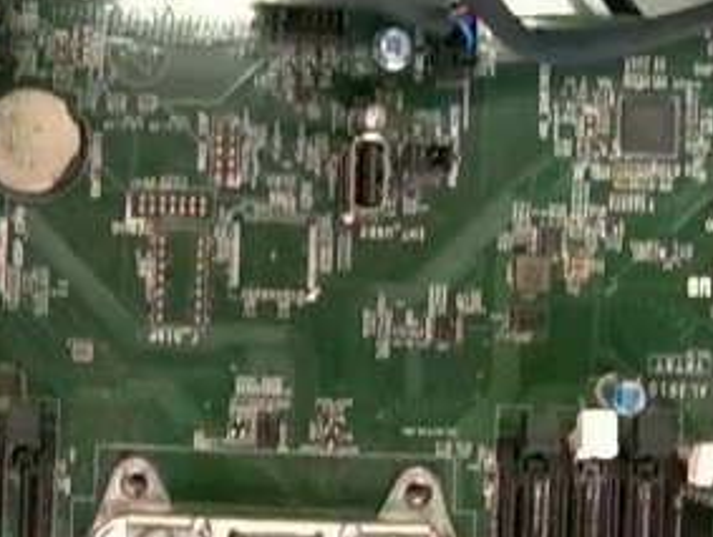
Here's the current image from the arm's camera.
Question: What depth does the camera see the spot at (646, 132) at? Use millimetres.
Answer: 210 mm

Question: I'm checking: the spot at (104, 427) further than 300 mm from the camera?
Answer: Nope

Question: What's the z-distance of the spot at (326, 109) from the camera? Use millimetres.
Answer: 202 mm

